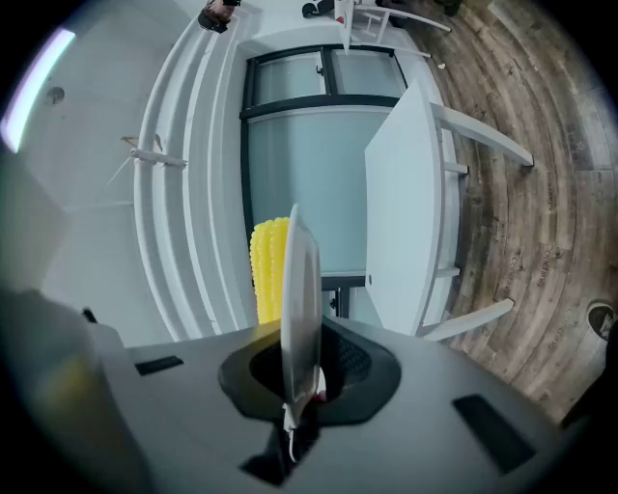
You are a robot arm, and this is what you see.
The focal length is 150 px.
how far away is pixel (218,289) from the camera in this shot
107.9cm
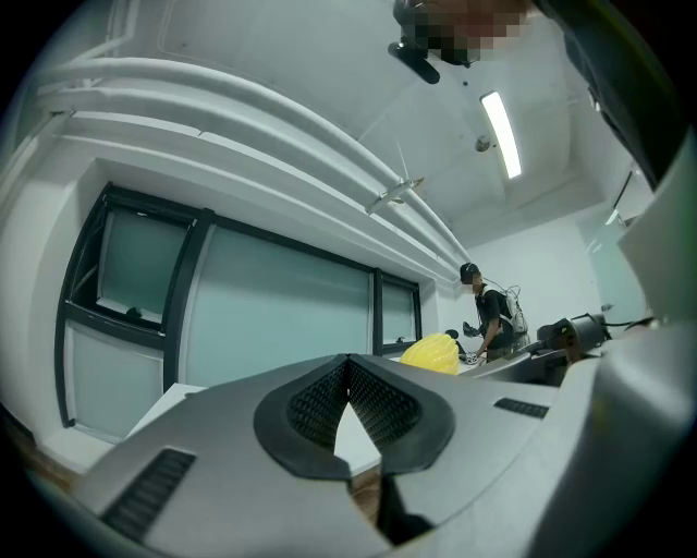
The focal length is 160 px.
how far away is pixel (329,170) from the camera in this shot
85.8cm
